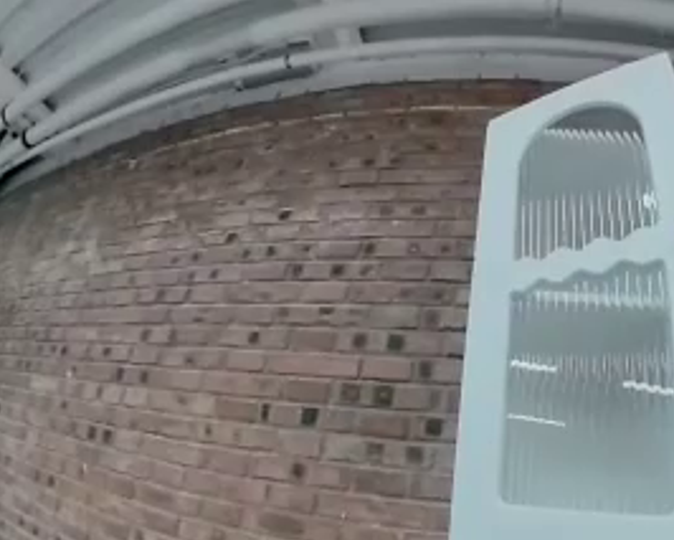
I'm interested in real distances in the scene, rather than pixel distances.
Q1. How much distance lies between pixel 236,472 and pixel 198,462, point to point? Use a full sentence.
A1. The real-world distance between pixel 236,472 and pixel 198,462 is approximately 4.5 inches.

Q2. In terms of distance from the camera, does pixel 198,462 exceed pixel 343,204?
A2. no

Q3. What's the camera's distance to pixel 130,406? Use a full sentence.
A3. The camera is separated from pixel 130,406 by 40.4 inches.

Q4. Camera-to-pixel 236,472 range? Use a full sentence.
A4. Pixel 236,472 is at a depth of 31.8 inches.

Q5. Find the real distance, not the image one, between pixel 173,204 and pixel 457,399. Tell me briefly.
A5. Straight-line distance, pixel 173,204 to pixel 457,399: 44.8 inches.

